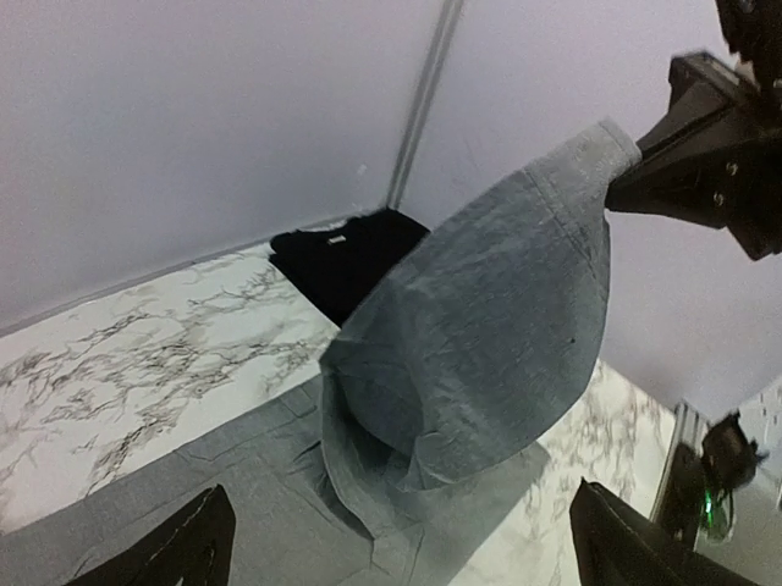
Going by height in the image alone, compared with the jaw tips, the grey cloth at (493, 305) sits higher.
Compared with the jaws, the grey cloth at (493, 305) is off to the right.
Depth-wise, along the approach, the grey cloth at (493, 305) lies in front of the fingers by 11 centimetres.
